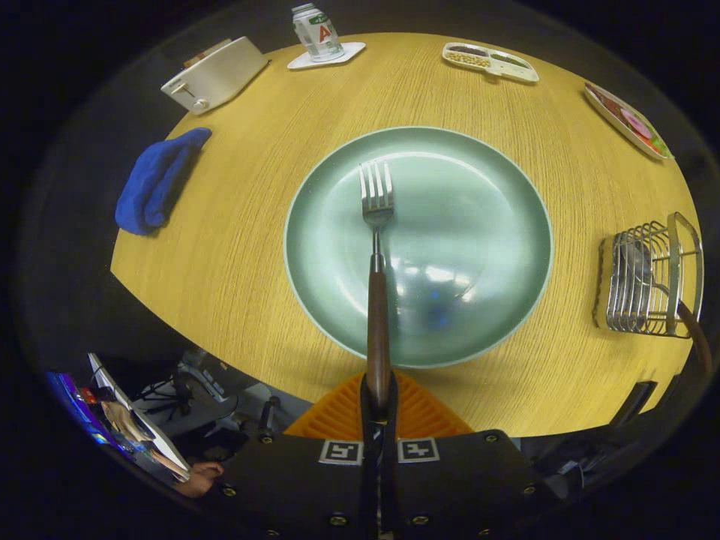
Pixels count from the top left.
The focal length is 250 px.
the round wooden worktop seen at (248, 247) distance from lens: 23 cm
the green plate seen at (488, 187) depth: 18 cm
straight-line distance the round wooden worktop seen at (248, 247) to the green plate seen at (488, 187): 23 cm
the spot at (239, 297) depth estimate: 22 cm
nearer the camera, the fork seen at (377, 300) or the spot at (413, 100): the fork seen at (377, 300)
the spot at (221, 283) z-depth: 23 cm
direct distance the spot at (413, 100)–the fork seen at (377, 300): 26 cm
